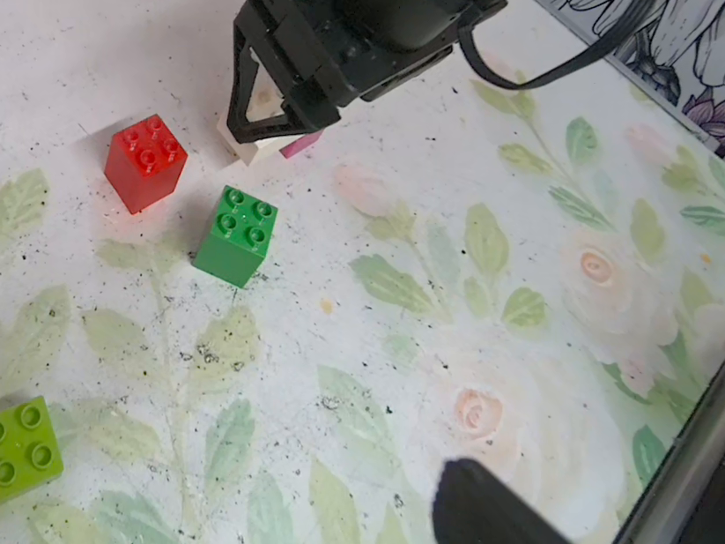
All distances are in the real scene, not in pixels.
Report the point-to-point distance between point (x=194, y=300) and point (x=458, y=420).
Close to 6.0 inches.

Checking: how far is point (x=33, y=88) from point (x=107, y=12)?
It comes to 3.4 inches.

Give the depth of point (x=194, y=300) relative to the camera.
Roughly 12.6 inches from the viewpoint.

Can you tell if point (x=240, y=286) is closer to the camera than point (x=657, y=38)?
Yes.

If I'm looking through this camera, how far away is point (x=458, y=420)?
Looks like 14.5 inches.

